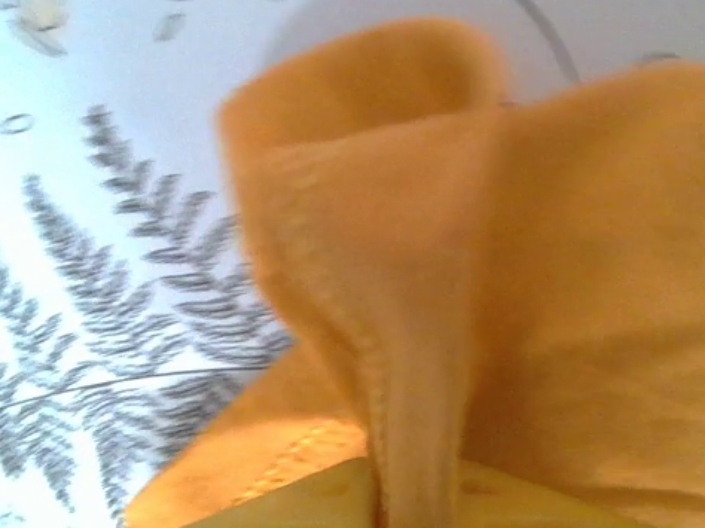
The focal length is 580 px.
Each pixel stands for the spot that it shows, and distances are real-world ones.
how far point <23, 481> from point <674, 208>
=> about 5.6 in
What's the distance to point <335, 146> from the camera position?
=> about 3.6 in
Distance from camera: which is greater, point <23, 481> or point <674, 208>?
=> point <23, 481>
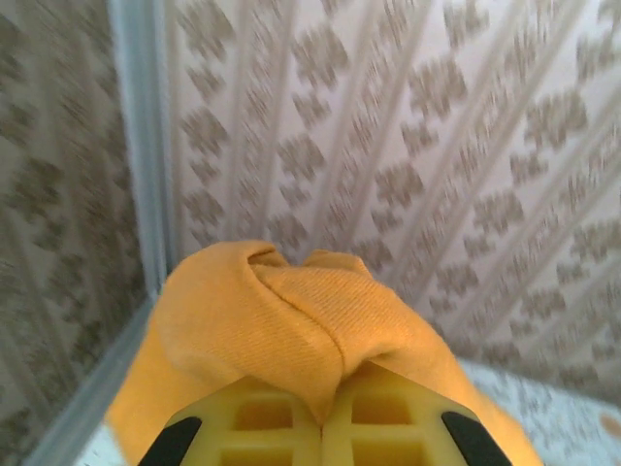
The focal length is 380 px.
how far point <549, 162> from point <81, 303>
=> about 25.2 in
What's the distance to point <1, 200> from the camera position?
=> about 13.6 in
Distance from camera: which is greater, point <565, 27> or point <547, 309>?
=> point <547, 309>
